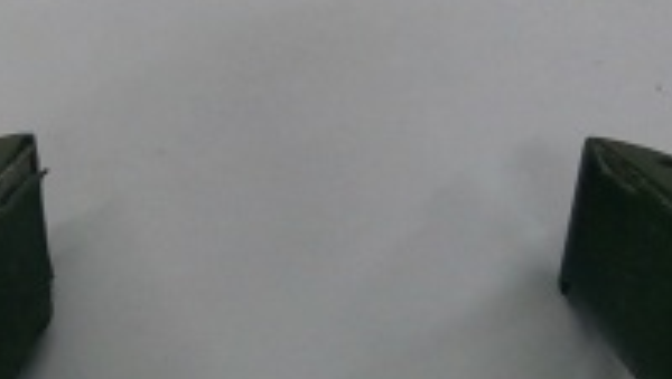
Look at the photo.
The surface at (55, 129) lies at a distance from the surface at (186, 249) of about 3 centimeters.
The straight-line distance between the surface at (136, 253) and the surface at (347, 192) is 3 centimeters.
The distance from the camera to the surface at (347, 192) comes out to 11 centimeters.
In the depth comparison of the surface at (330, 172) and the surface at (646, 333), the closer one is the surface at (646, 333).
